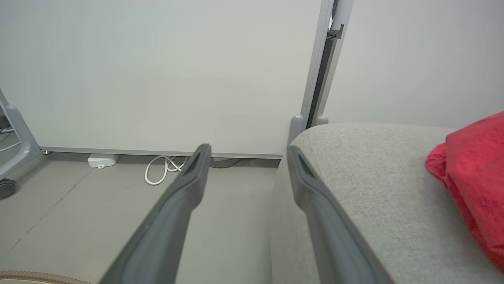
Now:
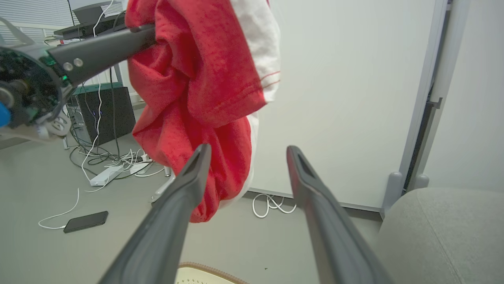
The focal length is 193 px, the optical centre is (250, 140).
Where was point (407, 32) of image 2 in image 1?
out of view
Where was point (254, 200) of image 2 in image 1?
[149, 165]
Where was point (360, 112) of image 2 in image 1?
[257, 41]
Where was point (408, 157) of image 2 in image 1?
[309, 98]
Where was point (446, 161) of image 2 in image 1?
[344, 100]
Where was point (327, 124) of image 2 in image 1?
[220, 58]
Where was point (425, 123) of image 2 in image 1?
[325, 57]
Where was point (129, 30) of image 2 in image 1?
out of view
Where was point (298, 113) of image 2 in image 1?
[180, 42]
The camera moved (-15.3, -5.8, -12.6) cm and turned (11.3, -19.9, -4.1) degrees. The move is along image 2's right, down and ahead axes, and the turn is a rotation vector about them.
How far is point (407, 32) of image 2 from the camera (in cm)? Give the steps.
Match in image 1: out of view, so can't triangulate
Estimated depth ≈ 51.9 cm
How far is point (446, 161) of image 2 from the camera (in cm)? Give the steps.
Match in image 1: (344, 100)
Lens distortion: too large to triangulate
Estimated depth ≈ 59.9 cm
